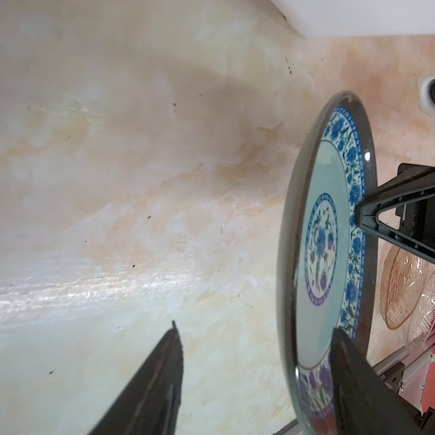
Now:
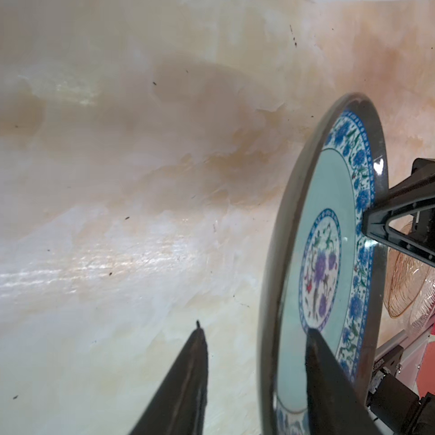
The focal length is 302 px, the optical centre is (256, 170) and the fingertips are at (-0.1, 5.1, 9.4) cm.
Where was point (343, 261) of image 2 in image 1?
[340, 247]
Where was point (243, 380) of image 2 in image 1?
[247, 381]
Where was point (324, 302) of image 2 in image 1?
[324, 277]
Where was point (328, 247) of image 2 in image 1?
[327, 228]
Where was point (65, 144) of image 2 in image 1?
[104, 152]
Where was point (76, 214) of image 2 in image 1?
[109, 212]
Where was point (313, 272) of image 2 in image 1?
[316, 246]
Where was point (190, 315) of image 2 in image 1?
[199, 310]
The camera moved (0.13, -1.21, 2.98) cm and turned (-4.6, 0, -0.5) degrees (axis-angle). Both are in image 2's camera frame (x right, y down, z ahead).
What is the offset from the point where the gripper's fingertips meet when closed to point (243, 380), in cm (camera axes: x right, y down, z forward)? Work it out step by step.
Match in image 1: (247, 381)
Lens distortion: small
With the camera's turn undone = (247, 381) rotated by (4.6, 0, 0.5) degrees = (246, 347)
Shift in y = 347 - 380 = -33 px
Pixels from centre = 347 - 170 = 177 px
Depth = (focal length * move down - pixels from centre * move ahead) / shift = (302 * (-1.21) - 177 * 2.98) / (-33) = (-365.42 - 527.46) / (-33) = -892.88 / (-33) = 27.1 cm
Right of the camera ≈ -1.1 cm
Down from the camera ≈ 17.7 cm
Offset = (right, down, depth) - fingertips = (-1.1, 17.7, 27.1) - (-0.1, 5.1, 9.4) = (-1.0, 12.6, 17.7) cm
If I closed now, would that point be between the fingertips? no
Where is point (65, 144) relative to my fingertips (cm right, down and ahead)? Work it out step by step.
Match in image 1: (104, 152)
Lens distortion: small
With the camera's turn undone = (104, 152) rotated by (4.6, 0, 0.5) degrees = (103, 126)
Shift in x = 103 - 65 = 38 px
Pixels from centre = 103 - 256 = -153 px
Depth = (focal length * move right - pixels from centre * move ahead) / shift = (302 * 0.13 - (-153) * 2.98) / 38 = (39.26 - (-455.94)) / 38 = 495.2 / 38 = 13.0 cm
Right of the camera = (x - centre x) * depth / focal length = (65 - 256) * 13.0 / 302 = -8.2 cm
Down from the camera = (y - centre y) * depth / focal length = (144 - 170) * 13.0 / 302 = -1.1 cm
Offset = (right, down, depth) - fingertips = (-8.2, -1.1, 13.0) - (-0.1, 5.1, 9.4) = (-8.1, -6.2, 3.6) cm
If I closed now, would that point be between the fingertips? no
